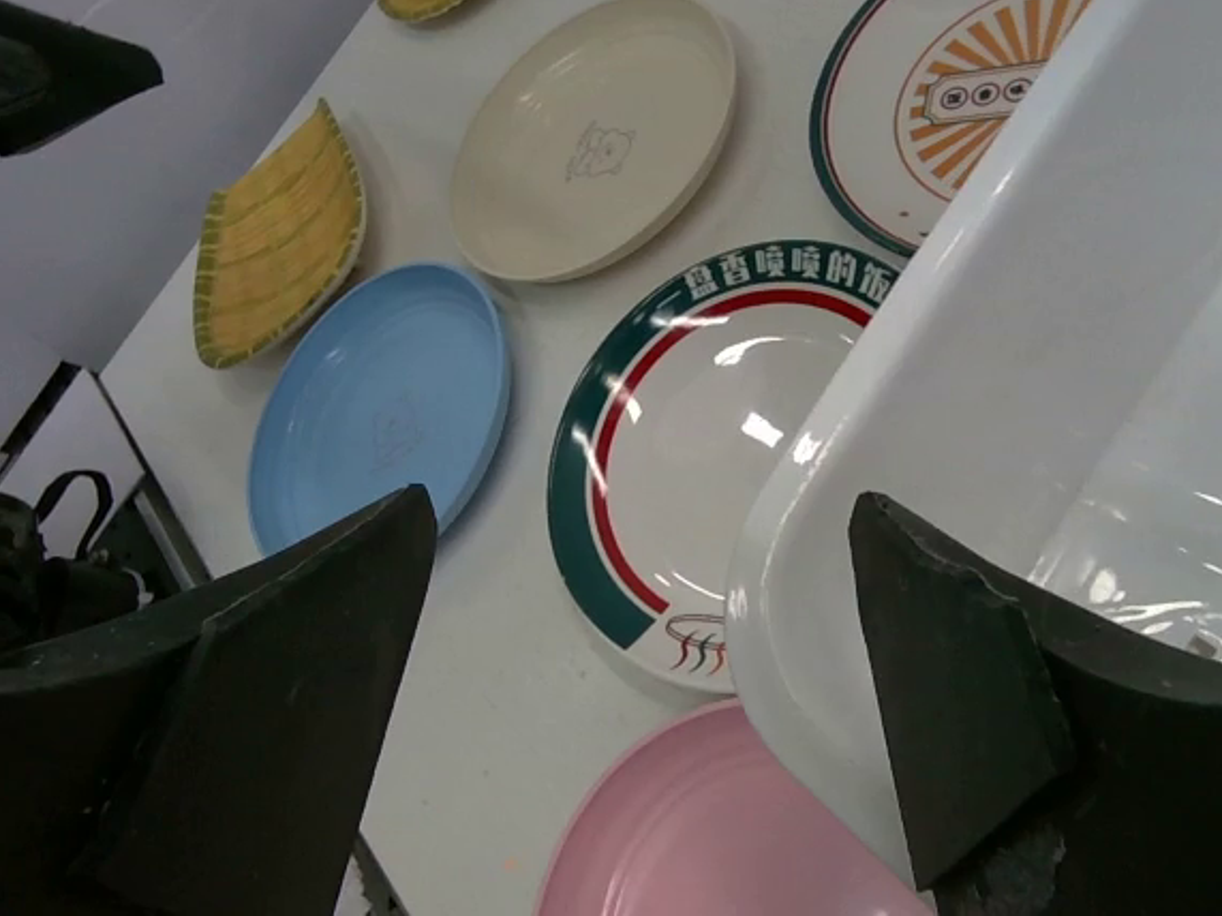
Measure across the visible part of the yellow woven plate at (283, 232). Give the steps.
Physical span ≈ 16.0 cm
Edge pixels: (194, 315), (356, 172)
Apparent span = √((356 − 194)² + (315 − 172)²) = 216 px
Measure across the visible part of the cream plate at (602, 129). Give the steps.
Physical span ≈ 19.7 cm
Edge pixels: (480, 267), (709, 12)
Apparent span = √((709 − 480)² + (267 − 12)²) = 343 px
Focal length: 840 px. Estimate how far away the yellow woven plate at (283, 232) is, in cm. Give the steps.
Depth = focal length × physical span / apparent span = 840 × 16.0 / 216 = 62.2 cm
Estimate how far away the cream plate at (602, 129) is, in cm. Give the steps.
Depth = focal length × physical span / apparent span = 840 × 19.7 / 343 = 48.2 cm
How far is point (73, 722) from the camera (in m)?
0.06
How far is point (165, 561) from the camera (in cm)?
56.6
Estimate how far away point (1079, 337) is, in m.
0.23
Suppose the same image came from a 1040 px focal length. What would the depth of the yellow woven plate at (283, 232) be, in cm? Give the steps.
Depth = focal length × physical span / apparent span = 1040 × 16.0 / 216 = 77.0 cm
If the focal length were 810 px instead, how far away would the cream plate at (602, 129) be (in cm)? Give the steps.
Depth = focal length × physical span / apparent span = 810 × 19.7 / 343 = 46.5 cm
